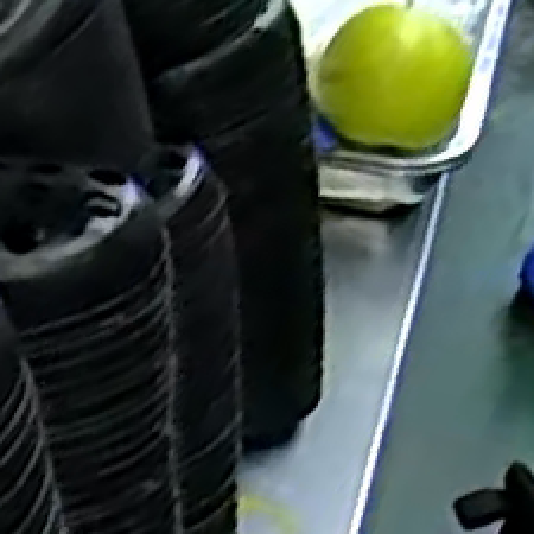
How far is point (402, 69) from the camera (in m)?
0.78
